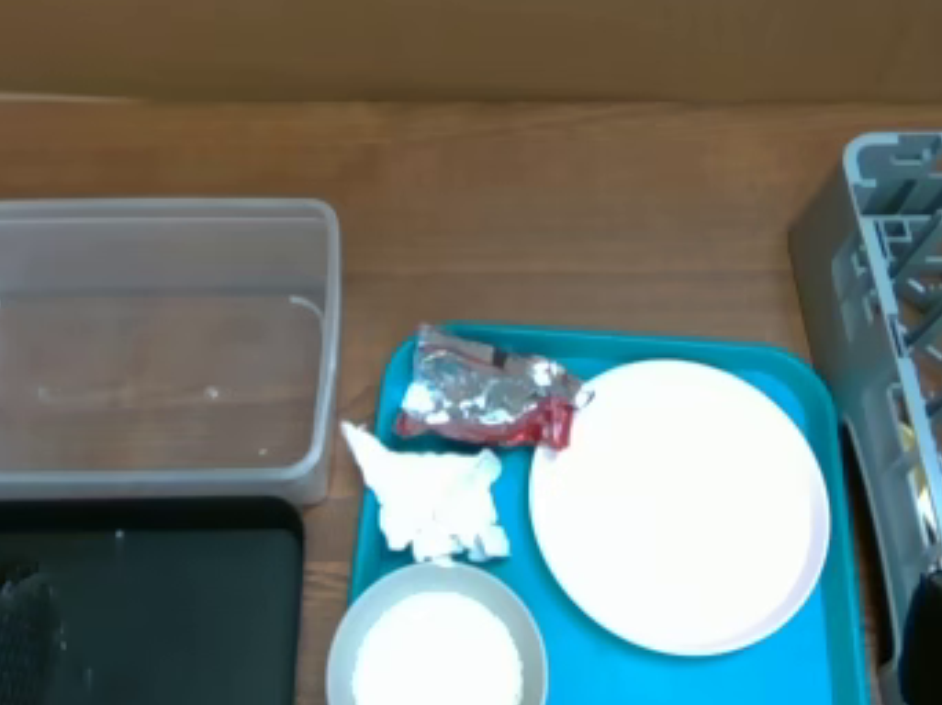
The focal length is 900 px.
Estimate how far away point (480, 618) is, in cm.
53.0
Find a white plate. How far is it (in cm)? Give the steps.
Position in the image: (678, 505)
Edges: (573, 428), (802, 600)
Size in the image = √((802 - 573)² + (600 - 428)²) = 286 px
Real size ≈ 17.3 cm
Depth = focal length × real size / size in the image = 900 × 17.3 / 286 = 54.4 cm
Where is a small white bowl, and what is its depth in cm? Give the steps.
Position in the image: (428, 576)
Edges: (329, 673), (546, 673)
Size in the image = 546 - 329 = 217 px
Real size ≈ 12.2 cm
Depth = focal length × real size / size in the image = 900 × 12.2 / 217 = 50.6 cm
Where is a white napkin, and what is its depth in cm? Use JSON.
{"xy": [433, 483], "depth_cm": 55.7}
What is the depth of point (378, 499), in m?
0.565
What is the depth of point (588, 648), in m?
0.534
